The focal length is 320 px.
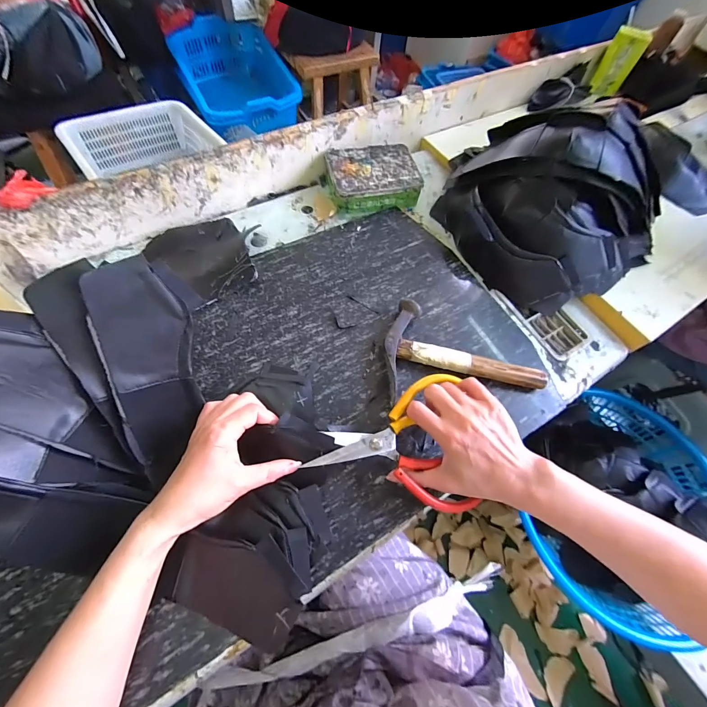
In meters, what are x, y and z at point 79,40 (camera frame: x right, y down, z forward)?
(-0.862, -0.985, 0.989)

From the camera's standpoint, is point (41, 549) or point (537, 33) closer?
point (41, 549)

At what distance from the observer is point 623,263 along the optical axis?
18.82 inches

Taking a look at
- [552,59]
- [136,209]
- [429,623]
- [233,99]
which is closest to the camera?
[429,623]

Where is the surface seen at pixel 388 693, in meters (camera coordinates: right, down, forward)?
(0.038, 0.365, 0.339)

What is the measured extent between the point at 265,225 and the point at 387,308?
0.258 meters

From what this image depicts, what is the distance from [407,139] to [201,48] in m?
1.411

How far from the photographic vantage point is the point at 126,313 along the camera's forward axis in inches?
10.71

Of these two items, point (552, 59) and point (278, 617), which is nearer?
point (278, 617)

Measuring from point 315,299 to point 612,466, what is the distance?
2.768 ft

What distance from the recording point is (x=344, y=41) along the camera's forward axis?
4.176 feet

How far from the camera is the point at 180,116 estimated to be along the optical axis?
0.984 m

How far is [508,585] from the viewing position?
1003 millimetres

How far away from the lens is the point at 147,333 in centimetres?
28.7

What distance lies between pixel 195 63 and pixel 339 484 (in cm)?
190.5

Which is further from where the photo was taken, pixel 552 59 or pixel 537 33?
pixel 537 33

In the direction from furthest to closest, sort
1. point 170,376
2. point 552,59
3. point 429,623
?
point 552,59 > point 429,623 > point 170,376

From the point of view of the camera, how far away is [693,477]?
0.902 m

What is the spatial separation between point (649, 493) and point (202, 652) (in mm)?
945

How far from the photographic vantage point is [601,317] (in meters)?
0.496

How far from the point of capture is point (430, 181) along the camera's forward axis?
1.996ft

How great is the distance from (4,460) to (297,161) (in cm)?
52.9

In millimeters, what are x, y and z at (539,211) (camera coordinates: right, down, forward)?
(261, -201, 443)
